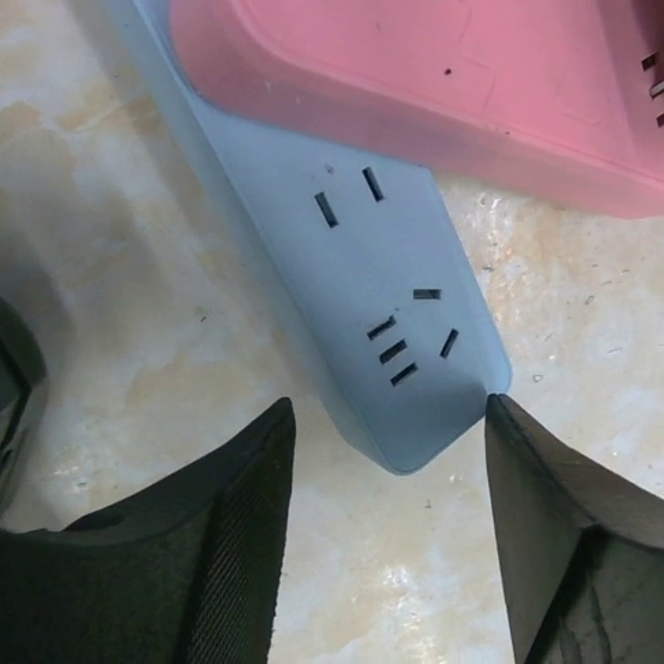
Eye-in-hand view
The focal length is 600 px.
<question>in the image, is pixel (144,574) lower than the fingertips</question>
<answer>Yes.</answer>
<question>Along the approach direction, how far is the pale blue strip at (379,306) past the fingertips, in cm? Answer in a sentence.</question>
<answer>The remaining forward travel before the fingers are even with the pale blue strip at (379,306) is 1.1 cm.</answer>
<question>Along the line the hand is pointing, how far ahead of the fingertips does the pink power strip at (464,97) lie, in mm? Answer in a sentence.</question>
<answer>The forward offset of the pink power strip at (464,97) from the gripper's fingertips along the approach axis is 19 mm.</answer>
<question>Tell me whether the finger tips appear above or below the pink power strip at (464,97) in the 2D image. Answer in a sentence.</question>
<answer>In the 2D image, the finger tips are below the pink power strip at (464,97).</answer>
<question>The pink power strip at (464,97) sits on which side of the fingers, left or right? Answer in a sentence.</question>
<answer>With the gripper as reference, the pink power strip at (464,97) sits to the right.</answer>
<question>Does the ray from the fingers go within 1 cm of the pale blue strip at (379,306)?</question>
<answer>No.</answer>
